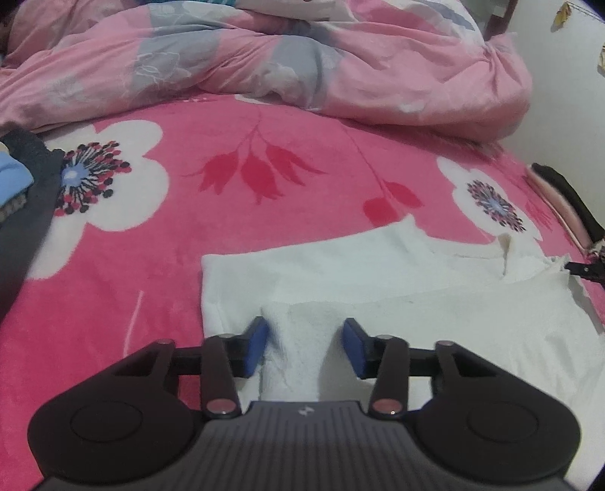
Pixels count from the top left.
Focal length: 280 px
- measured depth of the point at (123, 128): 28.0 cm
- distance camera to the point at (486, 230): 34.5 cm
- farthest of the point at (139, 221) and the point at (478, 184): the point at (478, 184)
